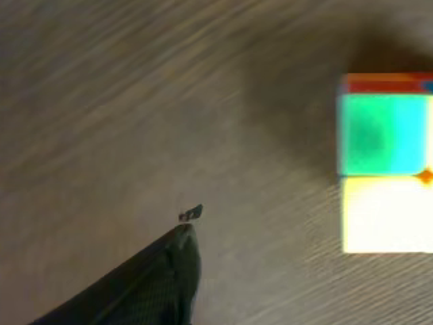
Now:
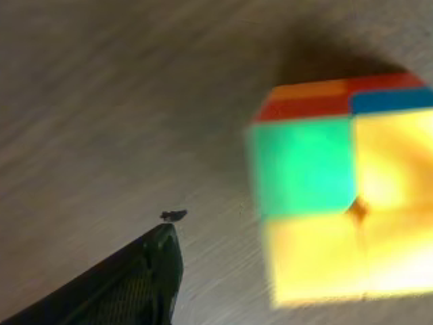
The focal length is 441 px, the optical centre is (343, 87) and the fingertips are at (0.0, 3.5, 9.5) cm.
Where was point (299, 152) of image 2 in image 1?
[382, 121]
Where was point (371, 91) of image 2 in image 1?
out of view
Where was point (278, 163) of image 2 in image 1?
[362, 128]
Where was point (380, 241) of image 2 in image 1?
out of view
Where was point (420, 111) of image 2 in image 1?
out of view
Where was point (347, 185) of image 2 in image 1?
[419, 154]
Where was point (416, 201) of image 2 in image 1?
out of view
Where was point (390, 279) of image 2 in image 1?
out of view
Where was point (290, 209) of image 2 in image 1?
[367, 170]
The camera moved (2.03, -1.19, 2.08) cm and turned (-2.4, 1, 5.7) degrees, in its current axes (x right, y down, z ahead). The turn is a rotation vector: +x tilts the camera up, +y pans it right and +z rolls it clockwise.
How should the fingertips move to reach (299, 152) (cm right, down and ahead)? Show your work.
In image 1: (382, 121)
Lens distortion: small
Without the rotation = (382, 121) rotated by (2.4, -1, -5.7) degrees = (376, 99)
Disparity in x = 376 - 299 = 77 px
Pixels from centre = 376 - 343 = 33 px
Depth = (focal length * move right - pixels from centre * move ahead) / disparity = (441 * 2.03 - 33 * 2.08) / 77 = (895.23 - 68.64) / 77 = 826.59 / 77 = 10.7 cm
Right of the camera = (x - centre x) * depth / focal length = (299 - 343) * 10.7 / 441 = -1.1 cm
Down from the camera = (y - centre y) * depth / focal length = (152 - 87) * 10.7 / 441 = 1.6 cm
From the fingertips = (right, down, depth) - fingertips = (-1.1, 1.6, 10.7) - (0.0, 3.5, 9.5) = (-1.1, -1.9, 1.2) cm
If I closed now, would that point be between the fingertips? no
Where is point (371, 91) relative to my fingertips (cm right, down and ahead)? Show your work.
In image 1: out of view, so can't triangulate
Estimated depth: about 12.9 cm
Right of the camera = (x - centre x) * depth / focal length = (371 - 343) * 12.9 / 441 = 0.8 cm
Down from the camera = (y - centre y) * depth / focal length = (91 - 87) * 12.9 / 441 = 0.1 cm
From the fingertips = (right, down, depth) - fingertips = (0.8, 0.1, 12.9) - (0.0, 3.5, 9.5) = (0.8, -3.4, 3.4) cm
If I closed now, would that point be between the fingertips? no
